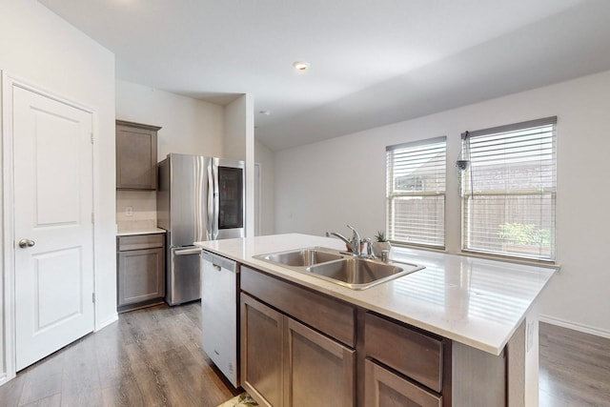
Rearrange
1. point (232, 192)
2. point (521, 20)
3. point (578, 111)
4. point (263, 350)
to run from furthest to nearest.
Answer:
point (232, 192) > point (578, 111) > point (521, 20) > point (263, 350)

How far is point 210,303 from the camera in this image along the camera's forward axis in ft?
6.70

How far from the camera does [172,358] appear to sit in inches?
86.6

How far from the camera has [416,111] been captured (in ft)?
12.0

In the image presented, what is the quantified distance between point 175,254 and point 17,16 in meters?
2.36

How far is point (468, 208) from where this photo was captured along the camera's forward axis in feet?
10.9

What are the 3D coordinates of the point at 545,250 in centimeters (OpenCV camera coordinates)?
(243, 47, 281)

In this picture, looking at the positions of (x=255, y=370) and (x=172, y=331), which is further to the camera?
(x=172, y=331)

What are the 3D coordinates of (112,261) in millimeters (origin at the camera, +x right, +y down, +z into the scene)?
(-1965, 595, 2854)

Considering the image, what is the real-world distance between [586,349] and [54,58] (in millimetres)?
5006

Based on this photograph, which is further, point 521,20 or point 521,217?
point 521,217

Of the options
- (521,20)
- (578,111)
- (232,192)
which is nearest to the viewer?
(521,20)

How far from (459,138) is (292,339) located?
3.14m

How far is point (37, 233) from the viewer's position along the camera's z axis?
2145 millimetres

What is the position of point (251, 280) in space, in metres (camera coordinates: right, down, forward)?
(-0.32, 0.45, 1.63)

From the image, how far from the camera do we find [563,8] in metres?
2.00

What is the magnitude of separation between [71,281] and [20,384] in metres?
0.78

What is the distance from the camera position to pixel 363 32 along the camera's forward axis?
7.80 ft

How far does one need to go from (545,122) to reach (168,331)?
4.21 metres

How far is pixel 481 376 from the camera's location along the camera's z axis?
894 millimetres

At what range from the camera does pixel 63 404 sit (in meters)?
1.69

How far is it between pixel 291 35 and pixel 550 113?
262cm

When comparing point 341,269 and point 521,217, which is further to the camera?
point 521,217
